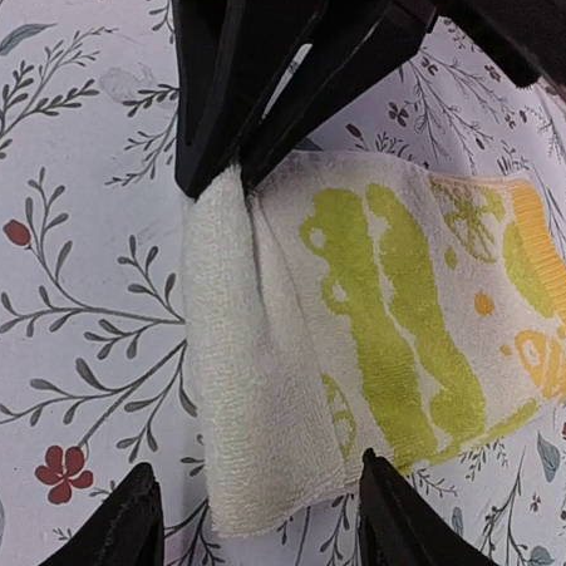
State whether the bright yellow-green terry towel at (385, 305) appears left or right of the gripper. right
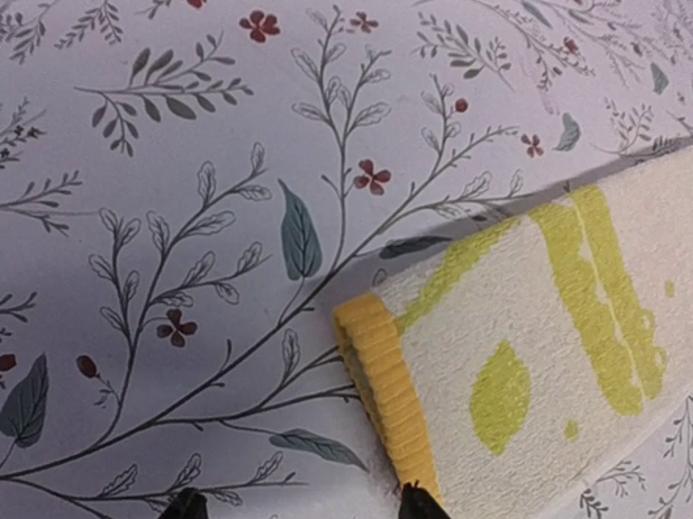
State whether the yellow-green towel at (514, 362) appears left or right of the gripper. right
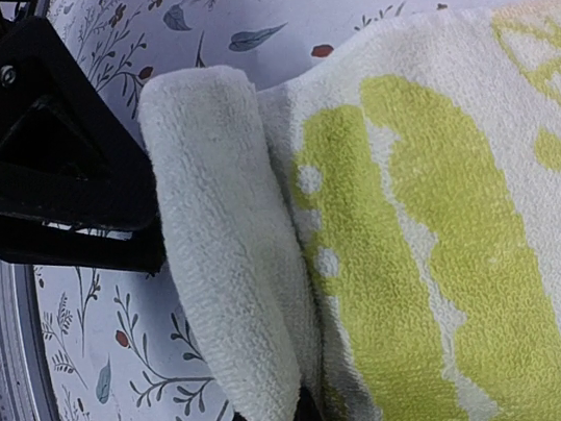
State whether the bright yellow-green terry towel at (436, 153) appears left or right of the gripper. right
